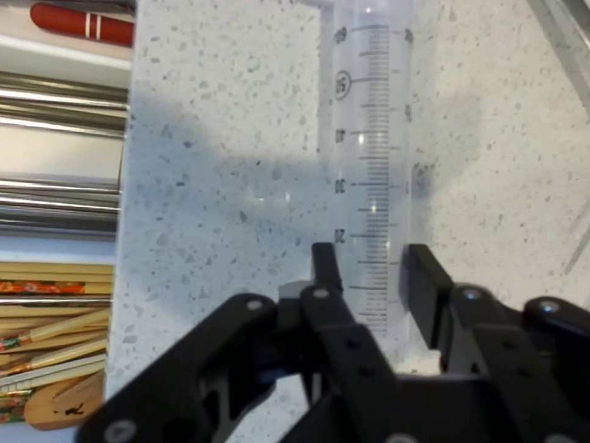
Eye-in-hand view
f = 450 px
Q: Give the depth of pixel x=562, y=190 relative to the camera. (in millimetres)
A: The depth is 263 millimetres.
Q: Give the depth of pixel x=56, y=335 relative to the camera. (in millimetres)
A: The depth is 285 millimetres.
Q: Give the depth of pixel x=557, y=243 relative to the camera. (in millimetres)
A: The depth is 265 millimetres.
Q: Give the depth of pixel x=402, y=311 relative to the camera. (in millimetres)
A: The depth is 166 millimetres.
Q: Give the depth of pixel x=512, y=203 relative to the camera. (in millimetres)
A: The depth is 249 millimetres.
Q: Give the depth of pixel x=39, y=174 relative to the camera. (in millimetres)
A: The depth is 288 millimetres.
